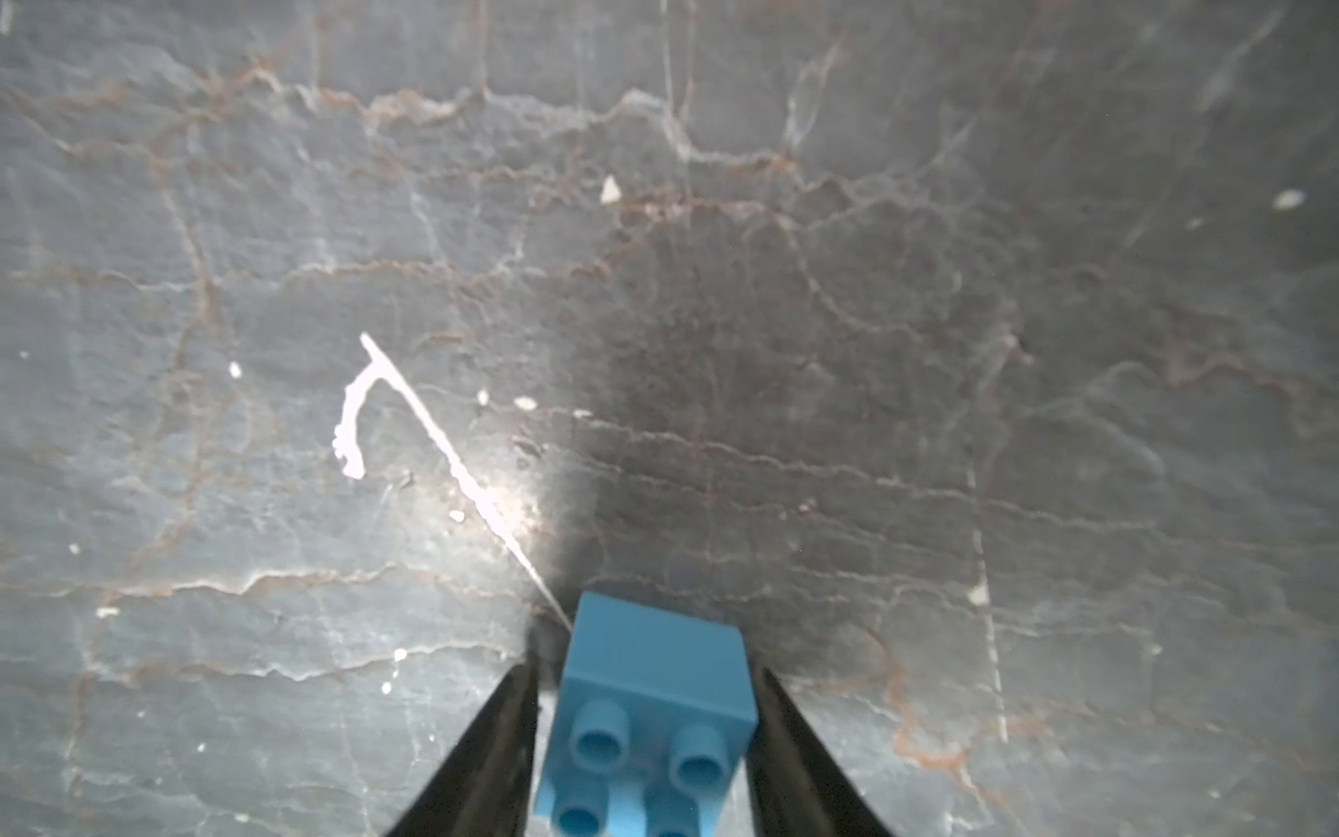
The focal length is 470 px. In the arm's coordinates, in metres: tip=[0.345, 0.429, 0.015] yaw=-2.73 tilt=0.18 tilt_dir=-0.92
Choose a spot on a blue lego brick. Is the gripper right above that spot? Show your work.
Blue lego brick: at (653, 697)
Where the gripper would land: (647, 687)
Gap right in the image ~ 0.002 m
Gap up in the image ~ 0.014 m (as if seen from straight overhead; perspective puts the point's pixel below the landing spot)
Image right, in the arm's axes = (cos(yaw), sin(yaw)) = (cos(-2.73), sin(-2.73)) = (-0.916, -0.400)
Image up, in the arm's axes = (-sin(yaw), cos(yaw)) = (0.400, -0.916)
Move = gap right * image right + gap up * image up = 0.002 * (-0.916, -0.400) + 0.014 * (0.400, -0.916) = (0.004, -0.014) m
Goal = tip + move = (0.345, 0.429) + (0.004, -0.014) = (0.349, 0.415) m
Length of the move = sqrt(0.004**2 + (-0.014)**2) = 0.015 m
Lined up (within 0.02 m)? 0.015 < 0.02, so yes
